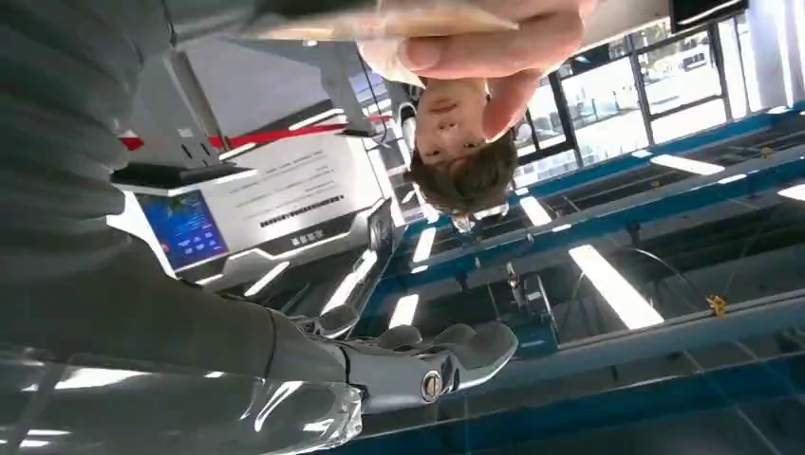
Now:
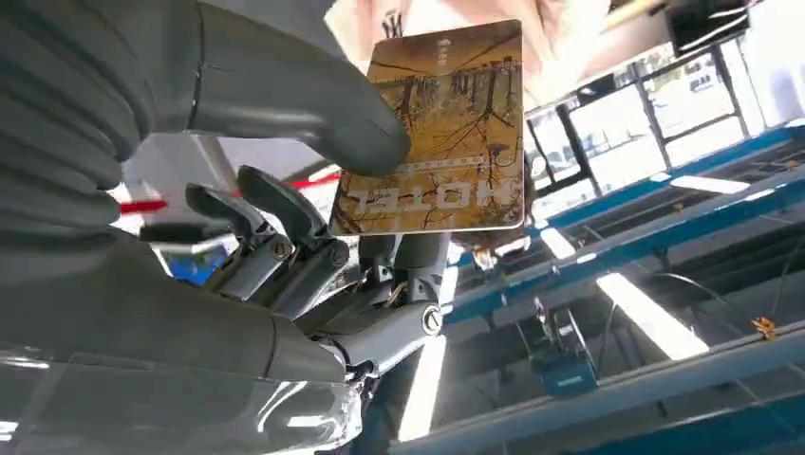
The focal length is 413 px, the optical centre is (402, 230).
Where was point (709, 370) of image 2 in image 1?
[661, 340]
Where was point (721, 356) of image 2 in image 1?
[674, 329]
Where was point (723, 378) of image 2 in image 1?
[673, 348]
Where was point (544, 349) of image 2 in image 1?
[511, 312]
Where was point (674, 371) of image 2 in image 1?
[630, 339]
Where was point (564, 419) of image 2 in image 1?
[523, 378]
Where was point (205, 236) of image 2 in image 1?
[183, 181]
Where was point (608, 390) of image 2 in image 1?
[567, 353]
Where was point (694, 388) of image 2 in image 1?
[645, 356]
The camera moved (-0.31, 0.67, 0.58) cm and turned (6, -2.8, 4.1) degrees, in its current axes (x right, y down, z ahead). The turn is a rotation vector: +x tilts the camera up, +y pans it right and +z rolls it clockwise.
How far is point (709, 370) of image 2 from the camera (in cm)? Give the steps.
In image 1: (661, 340)
Lens distortion: small
With the camera's turn undone = (661, 340) rotated by (-6, 2.8, -4.1) degrees = (709, 371)
Shift in y = 371 - 370 = 1 px, too small to triangulate
Depth ≈ 199.8 cm
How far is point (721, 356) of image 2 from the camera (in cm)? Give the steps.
In image 1: (674, 329)
Lens distortion: small
With the camera's turn undone = (674, 329) rotated by (-6, 2.8, -4.1) degrees = (721, 358)
Shift in y = 358 - 356 = 2 px, too small to triangulate
Depth ≈ 198.0 cm
